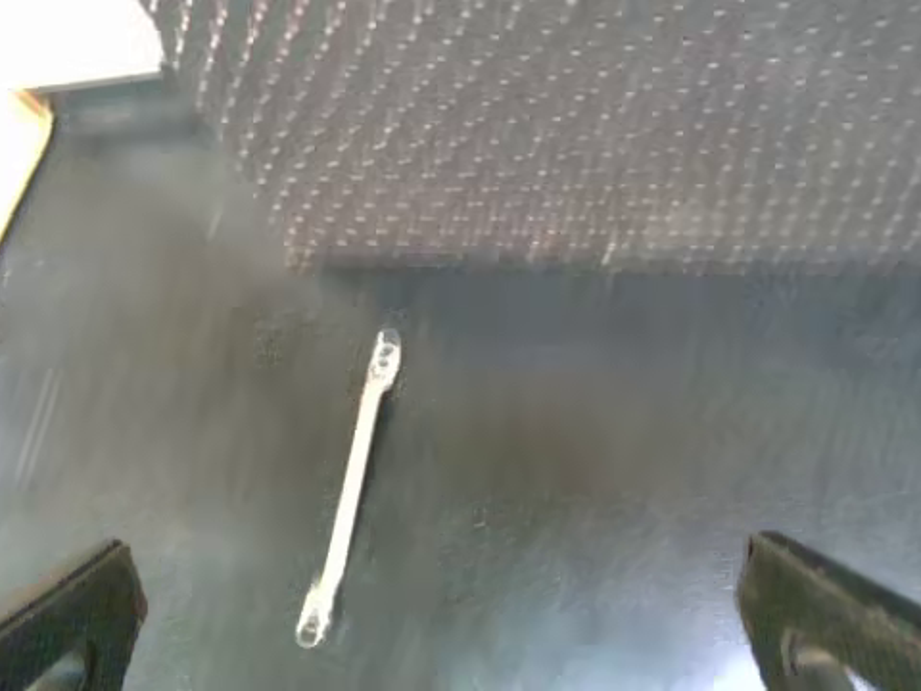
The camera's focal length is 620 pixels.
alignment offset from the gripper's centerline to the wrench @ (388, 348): 0.048 m to the left; 0.133 m down
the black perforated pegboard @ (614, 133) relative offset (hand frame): 0.085 m to the right; 0.027 m up; 0.291 m forward
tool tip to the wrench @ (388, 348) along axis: 0.338 m
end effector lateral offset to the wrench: 0.048 m to the left
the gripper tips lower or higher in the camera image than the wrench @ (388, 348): lower
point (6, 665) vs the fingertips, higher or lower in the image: lower
